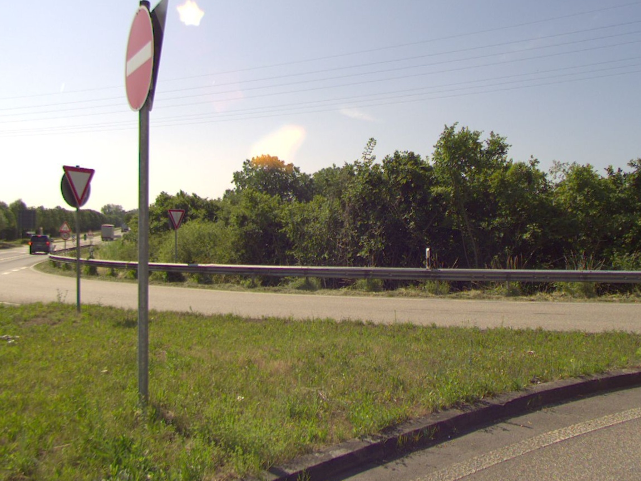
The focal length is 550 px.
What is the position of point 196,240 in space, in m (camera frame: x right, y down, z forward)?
(-8.23, 0.01, 36.52)

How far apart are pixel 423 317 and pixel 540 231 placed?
1180 centimetres

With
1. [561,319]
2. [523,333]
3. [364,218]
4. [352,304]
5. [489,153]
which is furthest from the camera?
[364,218]

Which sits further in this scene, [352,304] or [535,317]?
[352,304]

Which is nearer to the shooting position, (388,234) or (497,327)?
(497,327)

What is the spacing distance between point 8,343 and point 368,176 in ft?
53.5

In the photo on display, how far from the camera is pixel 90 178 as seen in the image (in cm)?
1079

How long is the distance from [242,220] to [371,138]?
9165 millimetres

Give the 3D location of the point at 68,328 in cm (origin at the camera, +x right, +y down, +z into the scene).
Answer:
(-398, 134, 865)

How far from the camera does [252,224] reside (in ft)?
92.2

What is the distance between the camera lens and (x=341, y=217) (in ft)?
82.6

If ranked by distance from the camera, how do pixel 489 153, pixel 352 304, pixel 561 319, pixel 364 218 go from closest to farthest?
pixel 561 319 → pixel 352 304 → pixel 489 153 → pixel 364 218

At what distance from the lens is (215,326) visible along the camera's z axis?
888cm

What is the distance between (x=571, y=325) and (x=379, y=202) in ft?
49.9

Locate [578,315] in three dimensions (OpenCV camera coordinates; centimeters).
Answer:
(537, 150, 1153)

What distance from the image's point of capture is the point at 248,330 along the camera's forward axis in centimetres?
849

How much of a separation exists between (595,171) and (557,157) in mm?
3587

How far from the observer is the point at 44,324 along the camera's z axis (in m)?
8.86

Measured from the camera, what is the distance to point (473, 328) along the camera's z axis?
28.7 feet

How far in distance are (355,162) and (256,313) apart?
1393 cm

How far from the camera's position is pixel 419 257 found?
2476 centimetres

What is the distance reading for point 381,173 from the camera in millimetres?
26806
